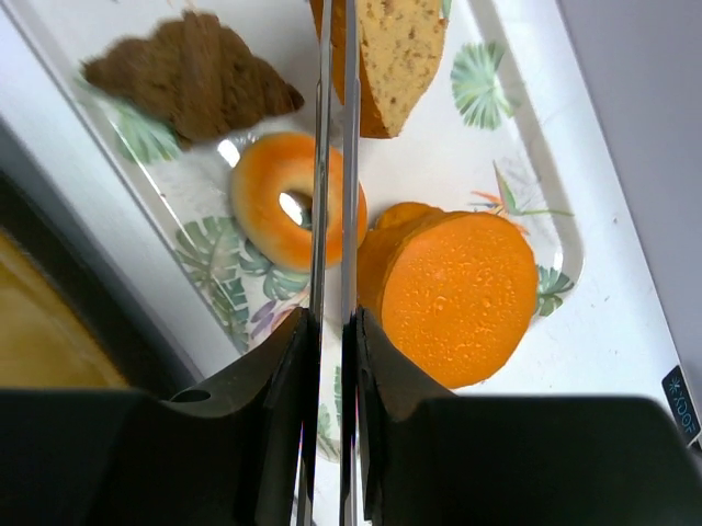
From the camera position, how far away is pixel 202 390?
3.09 inches

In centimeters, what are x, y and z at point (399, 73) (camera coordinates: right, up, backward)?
(2.6, 10.4, -22.7)

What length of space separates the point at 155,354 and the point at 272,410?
23.0 centimetres

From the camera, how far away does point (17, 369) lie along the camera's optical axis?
0.850 feet

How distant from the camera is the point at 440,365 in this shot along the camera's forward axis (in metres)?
0.28

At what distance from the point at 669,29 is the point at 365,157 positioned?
10.05 inches

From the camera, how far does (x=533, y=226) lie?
0.39 m

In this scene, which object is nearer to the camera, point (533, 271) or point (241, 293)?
point (533, 271)

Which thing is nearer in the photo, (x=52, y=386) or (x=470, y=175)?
(x=52, y=386)

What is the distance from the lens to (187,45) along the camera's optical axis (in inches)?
9.09

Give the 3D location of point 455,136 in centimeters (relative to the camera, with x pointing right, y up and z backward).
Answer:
(8.6, 11.0, -35.3)

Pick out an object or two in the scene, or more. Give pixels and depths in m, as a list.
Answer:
- glazed donut [263, 203]: 0.267 m
- bread [400, 49]: 0.223 m
- dark croissant [191, 78]: 0.233 m

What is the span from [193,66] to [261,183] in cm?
7.3

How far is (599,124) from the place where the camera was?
414 mm

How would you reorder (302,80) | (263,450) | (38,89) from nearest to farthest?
(263,450)
(38,89)
(302,80)

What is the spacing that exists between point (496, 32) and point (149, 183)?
0.30 meters

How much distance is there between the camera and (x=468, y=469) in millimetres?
31

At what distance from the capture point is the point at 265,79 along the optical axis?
26.2cm
